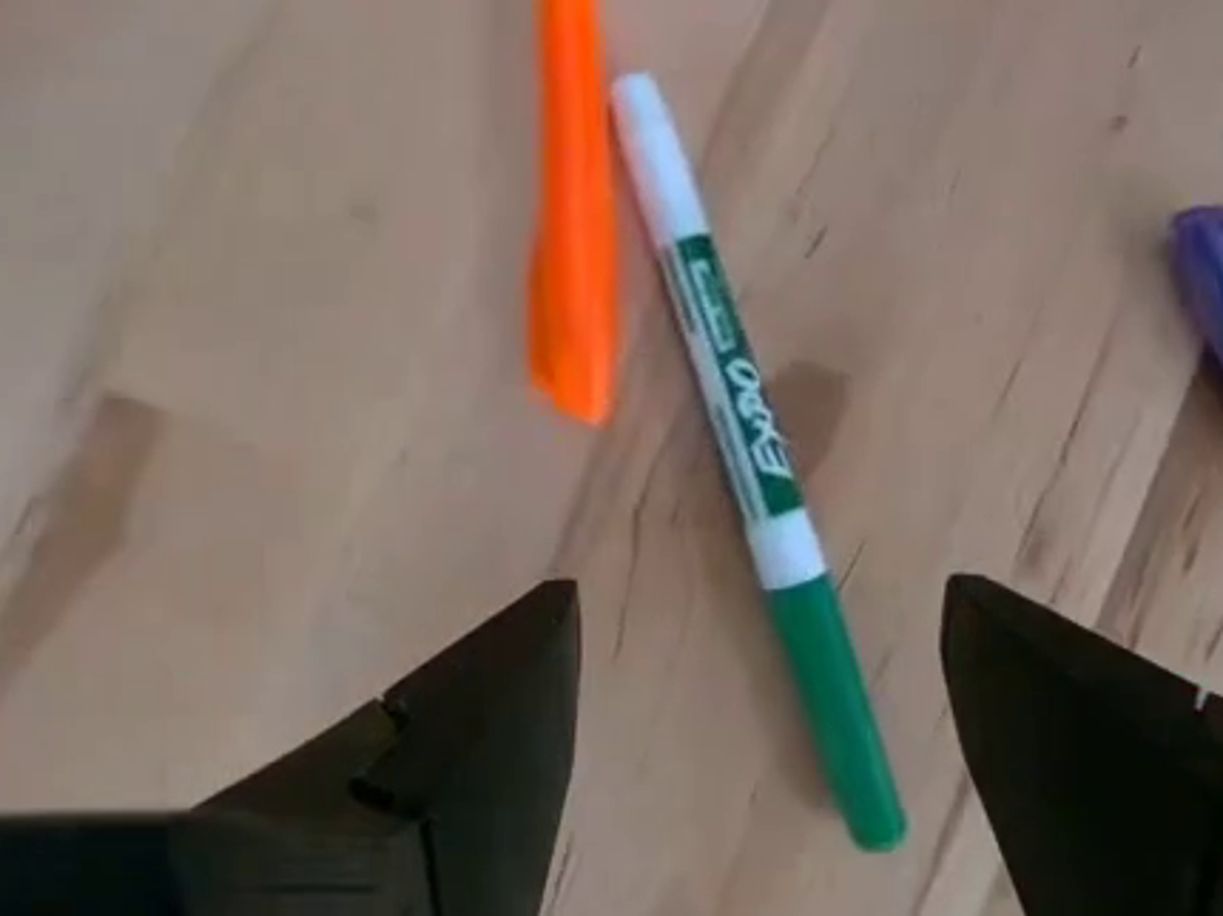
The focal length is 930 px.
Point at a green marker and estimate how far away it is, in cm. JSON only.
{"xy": [755, 502], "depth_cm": 15.3}
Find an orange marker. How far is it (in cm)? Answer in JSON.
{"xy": [573, 186], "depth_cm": 15.5}
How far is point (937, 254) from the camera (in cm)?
16.6
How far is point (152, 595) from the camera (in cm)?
15.5
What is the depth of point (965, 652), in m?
0.099
